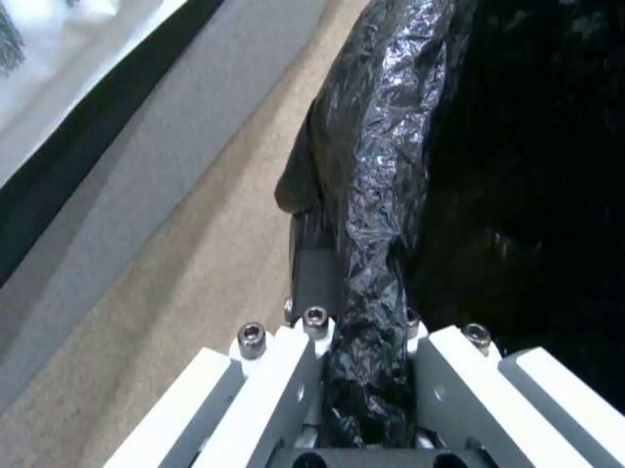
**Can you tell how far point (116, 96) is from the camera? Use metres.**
0.321

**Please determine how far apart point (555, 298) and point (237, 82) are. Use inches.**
19.6

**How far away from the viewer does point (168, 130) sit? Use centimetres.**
45.0

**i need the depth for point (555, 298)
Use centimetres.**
21.7

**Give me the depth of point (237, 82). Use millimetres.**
544

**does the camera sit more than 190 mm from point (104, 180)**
Yes.

